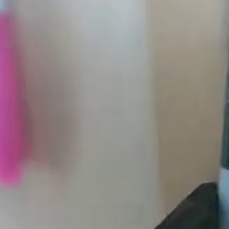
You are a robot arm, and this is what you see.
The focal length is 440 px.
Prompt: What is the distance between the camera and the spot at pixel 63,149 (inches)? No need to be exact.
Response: Around 4 inches

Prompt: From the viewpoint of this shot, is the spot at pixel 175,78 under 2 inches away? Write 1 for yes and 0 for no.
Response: 0

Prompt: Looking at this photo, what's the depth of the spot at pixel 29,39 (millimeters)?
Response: Around 112 millimeters

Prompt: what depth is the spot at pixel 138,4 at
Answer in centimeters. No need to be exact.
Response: Around 11 centimeters

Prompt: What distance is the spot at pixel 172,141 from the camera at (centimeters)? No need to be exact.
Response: Around 11 centimeters

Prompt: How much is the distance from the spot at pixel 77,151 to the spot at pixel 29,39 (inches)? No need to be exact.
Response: Around 1 inch

